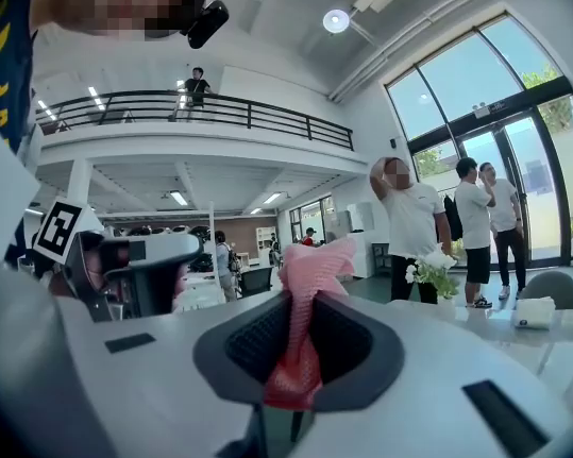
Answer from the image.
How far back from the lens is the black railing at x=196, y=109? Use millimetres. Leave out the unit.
2129

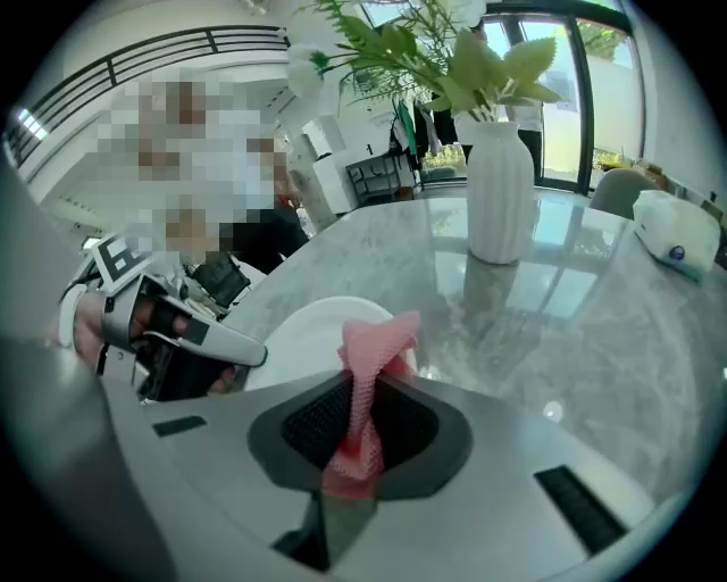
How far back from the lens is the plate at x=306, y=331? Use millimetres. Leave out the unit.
167

